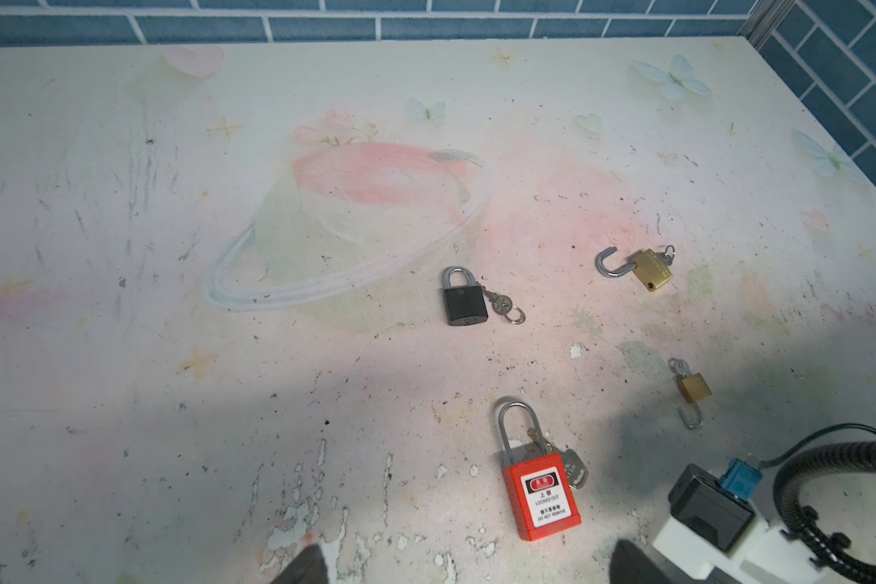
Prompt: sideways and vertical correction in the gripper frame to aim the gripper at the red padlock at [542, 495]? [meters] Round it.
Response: Right by 0.05 meters, down by 0.10 meters.

